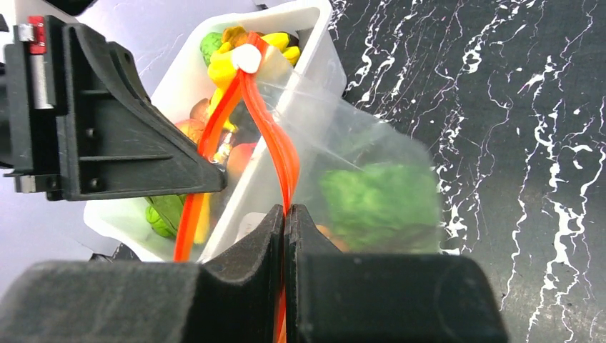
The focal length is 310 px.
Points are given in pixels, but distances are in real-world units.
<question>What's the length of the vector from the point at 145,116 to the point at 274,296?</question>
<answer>~135 mm</answer>
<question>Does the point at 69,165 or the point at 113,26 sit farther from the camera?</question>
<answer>the point at 113,26</answer>
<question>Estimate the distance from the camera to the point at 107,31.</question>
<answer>~596 mm</answer>
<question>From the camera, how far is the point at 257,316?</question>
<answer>~68 mm</answer>
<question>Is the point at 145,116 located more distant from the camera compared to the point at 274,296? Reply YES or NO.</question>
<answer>YES</answer>
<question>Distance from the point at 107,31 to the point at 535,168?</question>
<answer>~741 mm</answer>
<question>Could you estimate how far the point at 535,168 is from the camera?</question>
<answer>~343 mm</answer>
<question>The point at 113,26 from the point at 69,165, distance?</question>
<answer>~573 mm</answer>
